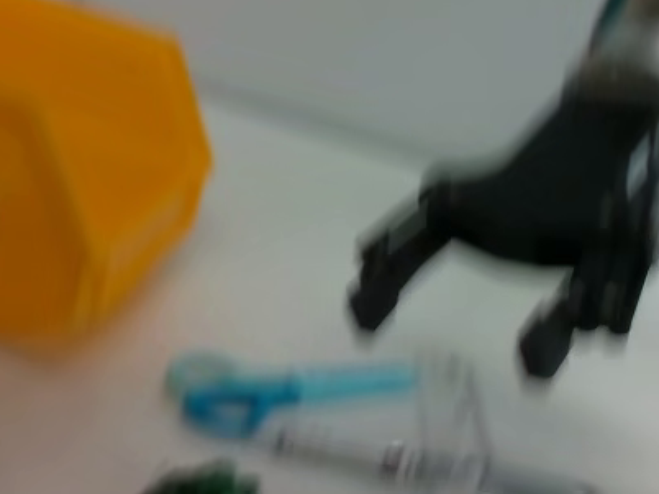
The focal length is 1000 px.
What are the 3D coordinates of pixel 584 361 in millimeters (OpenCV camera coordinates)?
(141, 64, 558)

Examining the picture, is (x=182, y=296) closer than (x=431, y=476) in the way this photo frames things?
No

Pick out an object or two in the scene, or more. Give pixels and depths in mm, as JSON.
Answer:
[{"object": "pen", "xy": [389, 457], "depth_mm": 416}, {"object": "scissors", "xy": [289, 386], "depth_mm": 444}]

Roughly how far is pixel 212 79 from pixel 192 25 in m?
0.047

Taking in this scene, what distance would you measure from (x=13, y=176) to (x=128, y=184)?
126 mm

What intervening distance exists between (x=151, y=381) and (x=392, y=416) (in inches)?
4.30

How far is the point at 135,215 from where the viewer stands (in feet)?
1.430

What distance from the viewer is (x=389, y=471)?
416mm

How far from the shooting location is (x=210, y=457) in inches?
15.73

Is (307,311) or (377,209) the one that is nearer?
(307,311)

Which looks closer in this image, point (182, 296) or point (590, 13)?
point (182, 296)

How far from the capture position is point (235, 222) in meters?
0.612

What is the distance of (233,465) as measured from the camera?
15.66 inches

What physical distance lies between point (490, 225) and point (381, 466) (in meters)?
0.120

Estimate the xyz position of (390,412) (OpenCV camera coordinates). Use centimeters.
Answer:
(2.8, 7.6, 46.0)

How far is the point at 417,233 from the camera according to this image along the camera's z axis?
0.364 meters

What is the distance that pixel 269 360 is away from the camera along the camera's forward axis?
0.477 m

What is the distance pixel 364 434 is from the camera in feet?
1.440
